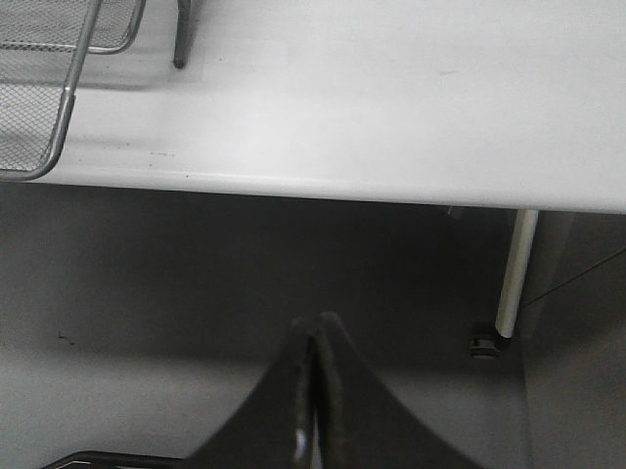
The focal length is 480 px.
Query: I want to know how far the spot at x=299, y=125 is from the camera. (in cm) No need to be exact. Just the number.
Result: 42
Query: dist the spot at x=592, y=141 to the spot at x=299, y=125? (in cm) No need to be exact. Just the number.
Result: 25
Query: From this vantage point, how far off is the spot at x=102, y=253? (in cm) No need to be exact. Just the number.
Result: 112
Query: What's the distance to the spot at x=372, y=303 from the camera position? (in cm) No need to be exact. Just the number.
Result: 107
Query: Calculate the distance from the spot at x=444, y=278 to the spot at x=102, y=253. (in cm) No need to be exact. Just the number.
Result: 79
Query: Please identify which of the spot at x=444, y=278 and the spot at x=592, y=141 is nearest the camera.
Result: spot at x=592, y=141
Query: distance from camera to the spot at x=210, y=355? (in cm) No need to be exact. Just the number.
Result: 104
